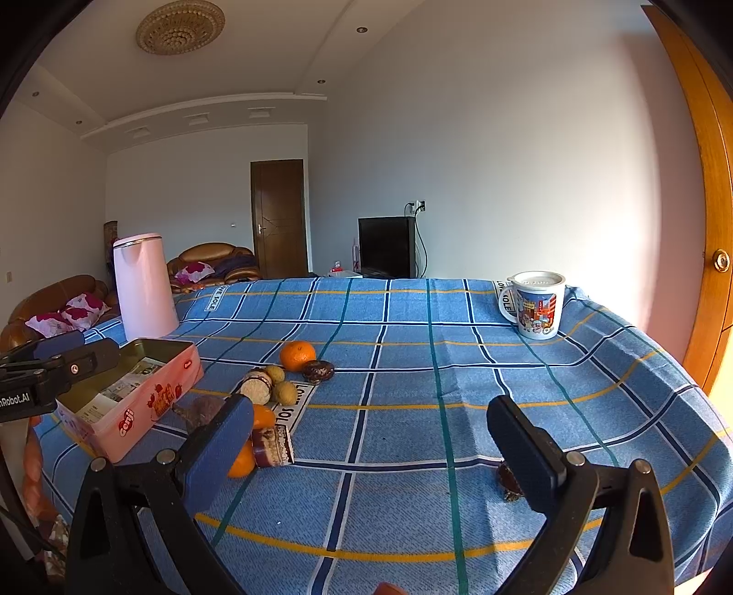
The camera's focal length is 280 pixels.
what is the distance from camera to pixel column 315, row 130 minus the distance to pixel column 527, row 468
A) 648 cm
B) 97 cm
C) 344 cm
D) 183 cm
C)
what is the distance from camera to pixel column 298, row 240 minus the distance to pixel column 594, row 434
A) 857 cm
B) 428 cm
C) 214 cm
D) 107 cm
B)
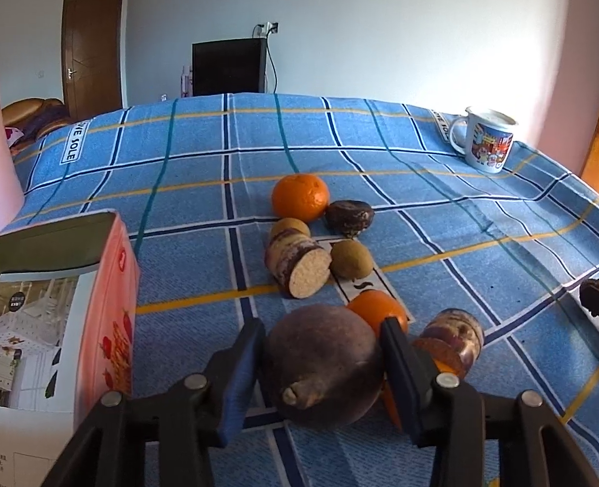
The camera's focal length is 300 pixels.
what is the distance from camera to pixel column 140, row 29 minus the distance to pixel column 459, row 95
A) 148 cm
B) 76 cm
A)
what is the distance from camera to pixel column 453, row 246 minus the distance to pixel column 431, row 441
A) 27 cm
B) 17 cm
B)
